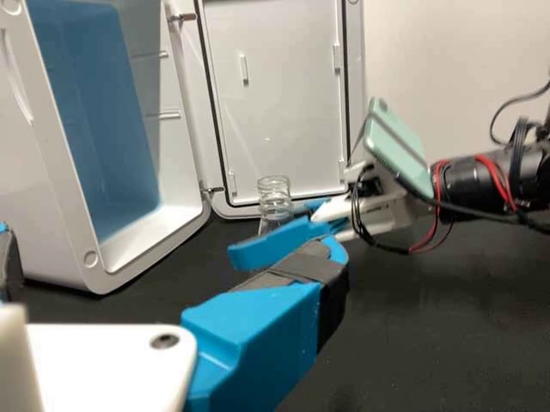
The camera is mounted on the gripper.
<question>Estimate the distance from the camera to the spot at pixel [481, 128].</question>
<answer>661 mm</answer>
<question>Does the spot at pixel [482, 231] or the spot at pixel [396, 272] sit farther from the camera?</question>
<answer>The spot at pixel [482, 231]</answer>
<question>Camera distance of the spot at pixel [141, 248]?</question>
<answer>531 mm</answer>
